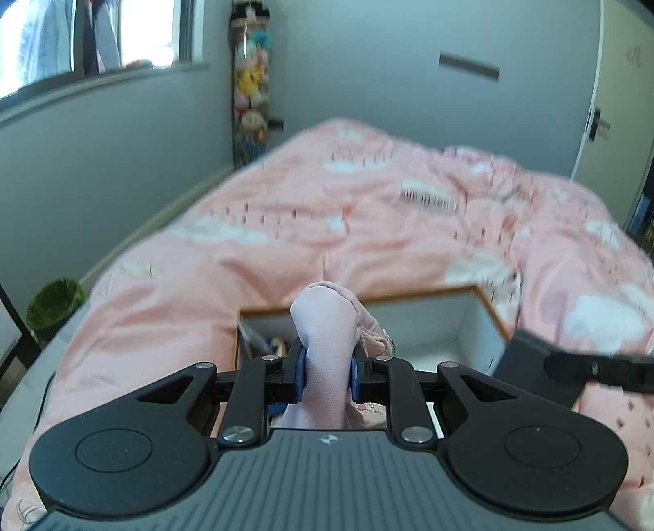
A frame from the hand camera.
Q1. Distance of the surface at (540, 164) from the lens?
[A] 175 centimetres
[B] 290 centimetres
A1. [A] 175 centimetres

Q2. How far is the surface at (406, 287) from me, looking through this camera?
[A] 29 centimetres
[B] 17 centimetres
[C] 10 centimetres
[D] 48 centimetres
A2. [D] 48 centimetres

Q3. I'd like the distance from the camera to the surface at (260, 145).
[A] 138 centimetres
[B] 213 centimetres
A3. [B] 213 centimetres

Q4. what is distance of the surface at (364, 16) to the camera
[A] 152 centimetres
[B] 55 centimetres
[C] 92 centimetres
A4. [A] 152 centimetres

